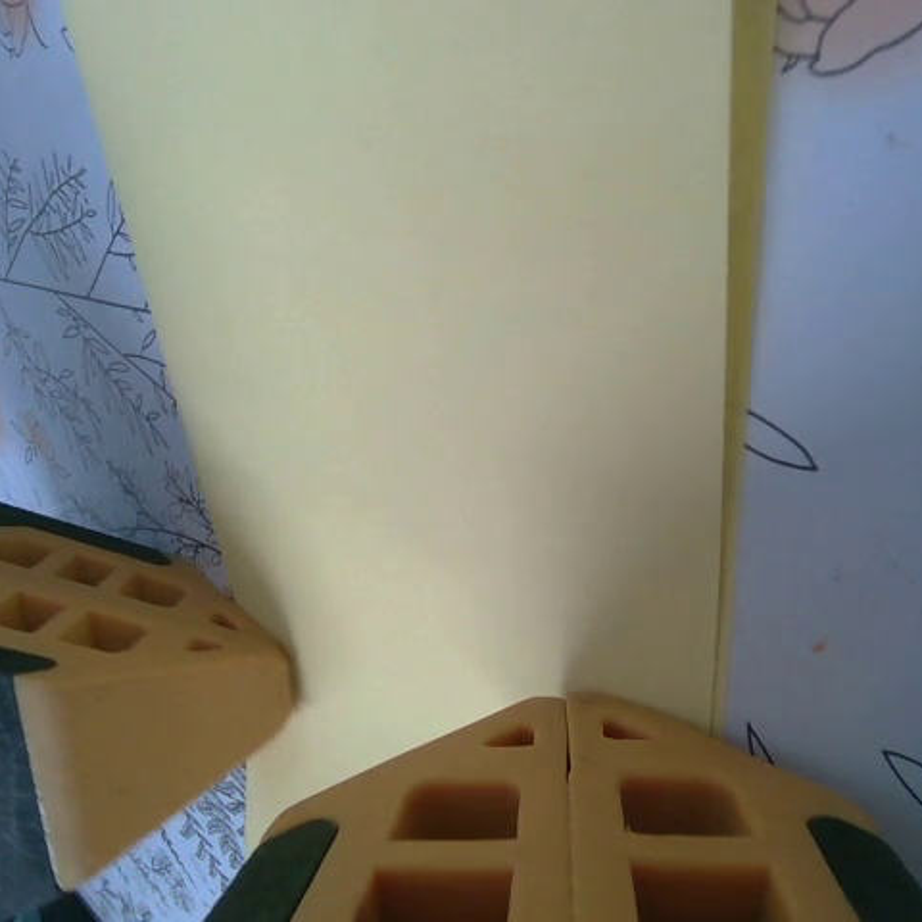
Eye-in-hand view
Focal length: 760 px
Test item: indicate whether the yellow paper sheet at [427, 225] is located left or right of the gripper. Left.
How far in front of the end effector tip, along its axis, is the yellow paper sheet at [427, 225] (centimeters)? 1.6 centimetres.
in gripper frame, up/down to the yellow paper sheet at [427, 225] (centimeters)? Up: 5.9 centimetres.
